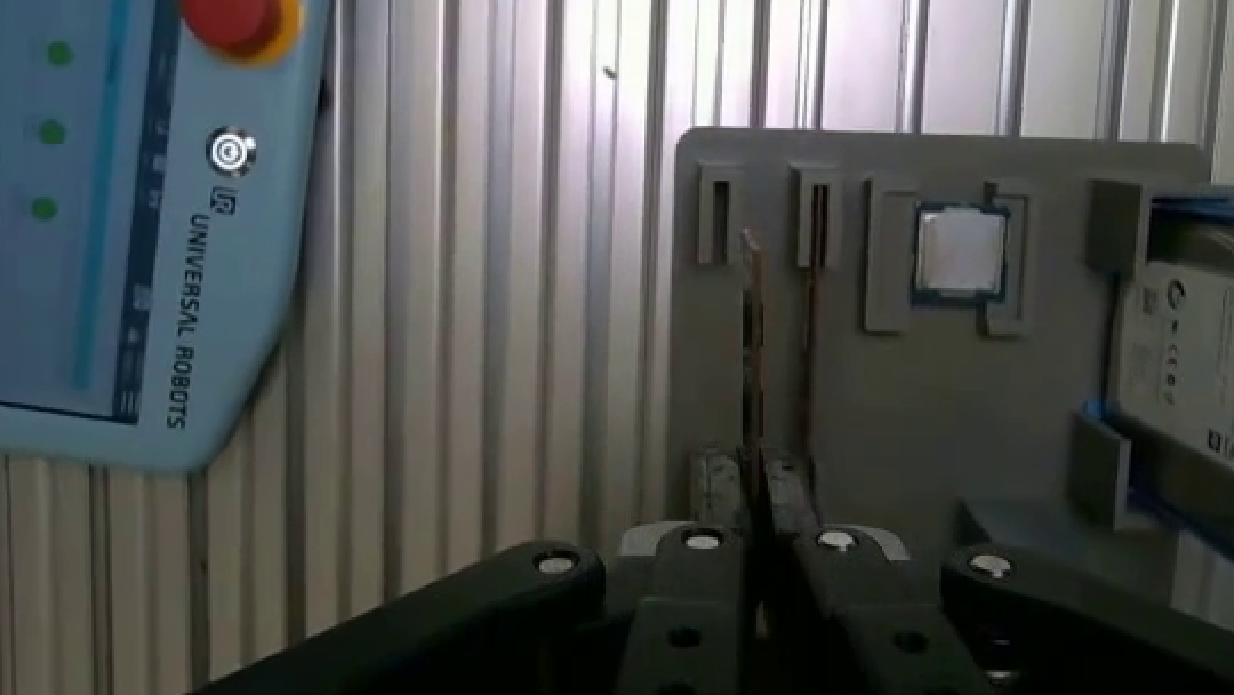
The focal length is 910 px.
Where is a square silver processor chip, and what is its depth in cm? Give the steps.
Position in the image: (958, 238)
Opposite edges: (958, 296), (962, 207)
Apparent size = sqrt((962 - 958)**2 + (296 - 207)**2) = 89 px
Actual size ~ 3.4 cm
Distance from the camera = focal length * actual size / apparent size = 910 * 3.4 / 89 = 34.8 cm
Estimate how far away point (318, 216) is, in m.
0.35
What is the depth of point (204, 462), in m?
0.33
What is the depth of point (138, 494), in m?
0.36
